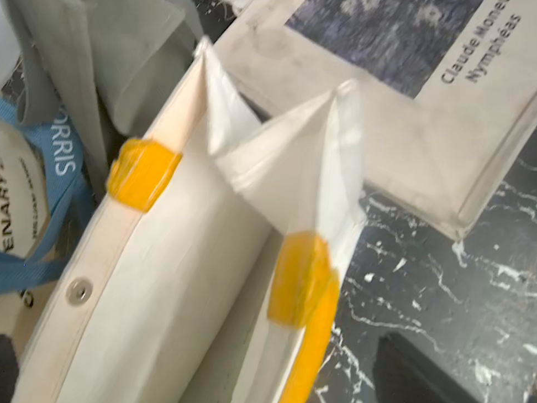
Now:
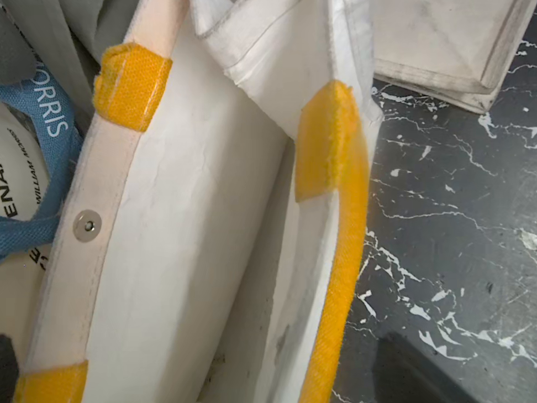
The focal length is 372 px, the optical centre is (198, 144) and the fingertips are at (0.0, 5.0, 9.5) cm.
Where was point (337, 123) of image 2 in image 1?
[311, 272]
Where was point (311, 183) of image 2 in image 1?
[282, 312]
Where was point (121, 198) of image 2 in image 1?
[114, 270]
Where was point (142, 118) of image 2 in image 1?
[147, 200]
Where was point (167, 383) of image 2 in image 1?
out of view
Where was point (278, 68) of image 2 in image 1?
[274, 178]
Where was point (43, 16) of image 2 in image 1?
[77, 85]
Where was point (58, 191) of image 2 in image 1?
[55, 232]
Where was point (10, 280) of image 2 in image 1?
out of view
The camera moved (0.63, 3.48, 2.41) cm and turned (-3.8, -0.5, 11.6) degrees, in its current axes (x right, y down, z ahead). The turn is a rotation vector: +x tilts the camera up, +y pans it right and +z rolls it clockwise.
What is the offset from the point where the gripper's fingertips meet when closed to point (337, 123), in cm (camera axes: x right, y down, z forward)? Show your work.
Same point in image 1: (311, 272)
Lens distortion: small, but non-square pixels can throw off triangulation
Estimated depth: about 13.0 cm
Right of the camera = (x - centre x) * depth / focal length = (337 - 198) * 13.0 / 372 = 4.9 cm
Down from the camera = (y - centre y) * depth / focal length = (123 - 144) * 13.0 / 372 = -0.7 cm
Offset = (right, down, depth) - fingertips = (4.9, -0.7, 13.0) - (0.0, 5.0, 9.5) = (4.9, -5.7, 3.5) cm
Would the fingertips close on that exact spot? no
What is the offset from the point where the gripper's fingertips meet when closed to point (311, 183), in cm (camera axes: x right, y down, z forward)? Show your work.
Same point in image 1: (282, 312)
Lens distortion: small, but non-square pixels can throw off triangulation
Estimated depth: about 14.1 cm
Right of the camera = (x - centre x) * depth / focal length = (311 - 198) * 14.1 / 372 = 4.3 cm
Down from the camera = (y - centre y) * depth / focal length = (183 - 144) * 14.1 / 372 = 1.5 cm
Offset = (right, down, depth) - fingertips = (4.3, 1.5, 14.1) - (0.0, 5.0, 9.5) = (4.3, -3.5, 4.6) cm
Would the fingertips close on that exact spot? no
